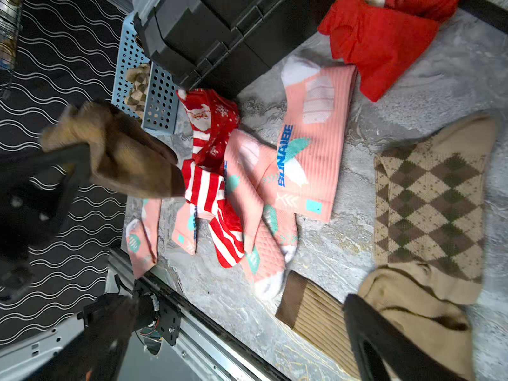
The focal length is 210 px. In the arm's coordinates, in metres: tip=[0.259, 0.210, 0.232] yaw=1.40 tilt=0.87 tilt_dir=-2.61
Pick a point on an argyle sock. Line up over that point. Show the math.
Argyle sock: pixel (430, 175)
Spot straight below the gripper: (351, 255)
Offset right in the image ≈ 0.083 m
Offset up in the image ≈ 0.083 m
Image right, in the arm's axes = (cos(yaw), sin(yaw)) = (cos(1.40), sin(1.40)) = (0.170, 0.985)
Image up, in the arm's axes = (-sin(yaw), cos(yaw)) = (-0.985, 0.170)
Move = offset right * image right + offset up * image up = 0.083 * (0.170, 0.985) + 0.083 * (-0.985, 0.170) = (-0.068, 0.096) m
Goal = tip + move = (0.259, 0.210) + (-0.068, 0.096) = (0.191, 0.306) m
Distance to move = sqrt((-0.068)^2 + 0.096^2) = 0.118 m
Already lined up (within 0.02 m)? 0.118 >= 0.02, so no
